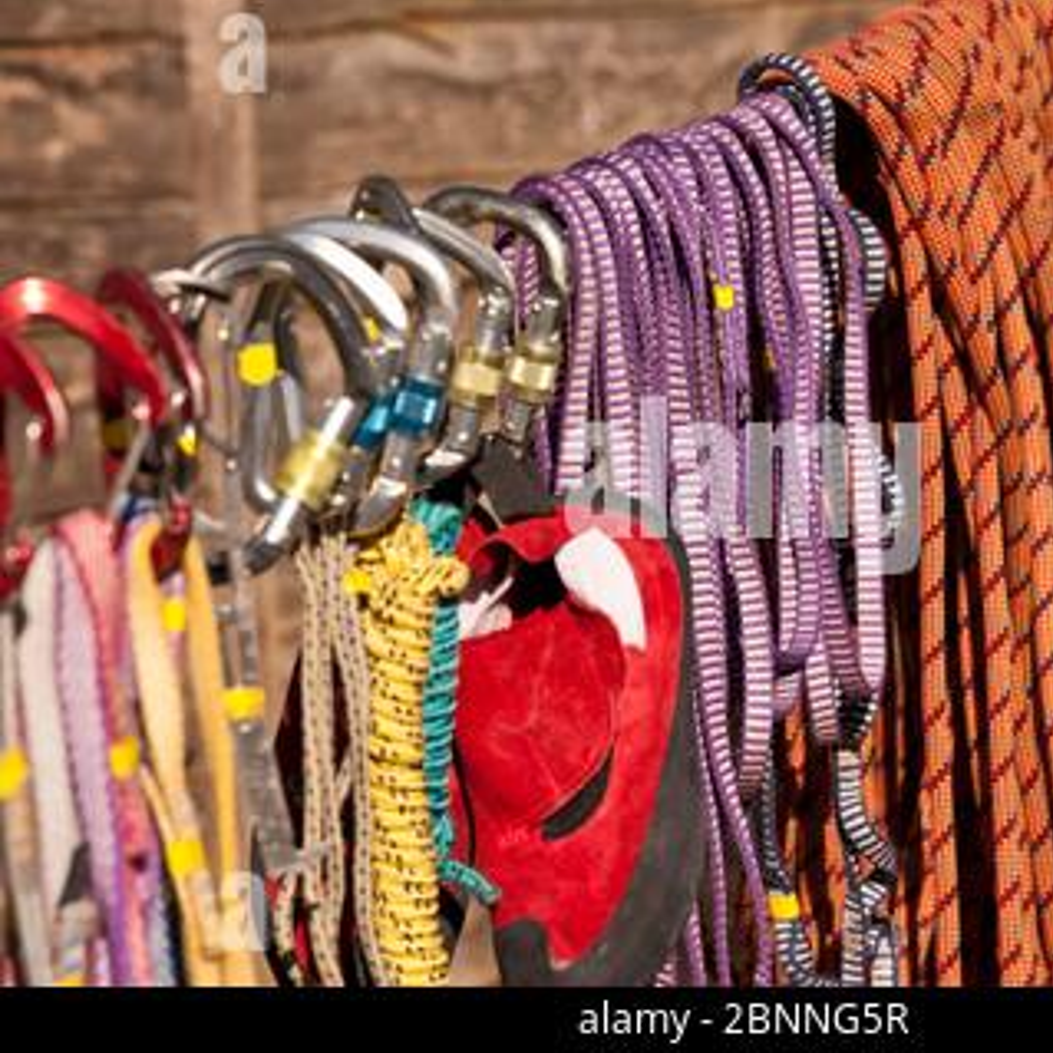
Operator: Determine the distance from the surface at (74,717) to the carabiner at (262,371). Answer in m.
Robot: about 0.160 metres
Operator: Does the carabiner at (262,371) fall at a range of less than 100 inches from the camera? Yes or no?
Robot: yes
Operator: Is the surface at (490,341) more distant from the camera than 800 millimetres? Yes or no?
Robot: yes
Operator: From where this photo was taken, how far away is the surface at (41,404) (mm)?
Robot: about 1425 millimetres
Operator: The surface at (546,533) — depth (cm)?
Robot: about 155.4 centimetres
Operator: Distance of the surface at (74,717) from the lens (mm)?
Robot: about 1421 millimetres
